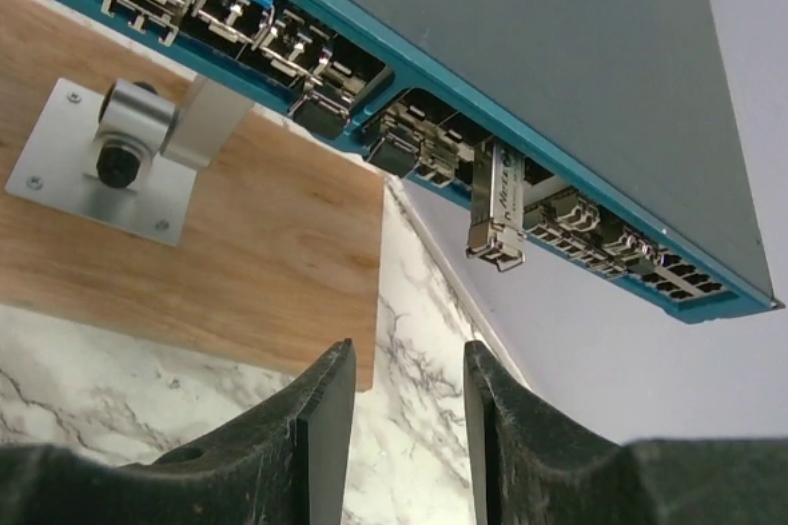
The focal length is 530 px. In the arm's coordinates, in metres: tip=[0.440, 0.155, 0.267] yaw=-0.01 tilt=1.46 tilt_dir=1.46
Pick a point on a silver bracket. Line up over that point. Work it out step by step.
Silver bracket: at (80, 147)
Going straight down, the gripper lands at: (160, 486)
Offset right in the image ≈ -0.106 m
Offset up in the image ≈ 0.201 m
Image right, in the arm's axes = (cos(yaw), sin(yaw)) = (cos(-0.01), sin(-0.01)) = (1.000, -0.010)
Image up, in the arm's axes = (-sin(yaw), cos(yaw)) = (0.010, 1.000)
Move = offset right × image right + offset up × image up = -0.106 × (1.000, -0.010) + 0.201 × (0.010, 1.000) = (-0.104, 0.202) m
Goal = tip + move = (0.440, 0.155) + (-0.104, 0.202) = (0.336, 0.357) m
Length of the move = √((-0.104)² + 0.202²) = 0.227 m
Already lined up (within 0.02 m)? 0.227 ≥ 0.02, so no
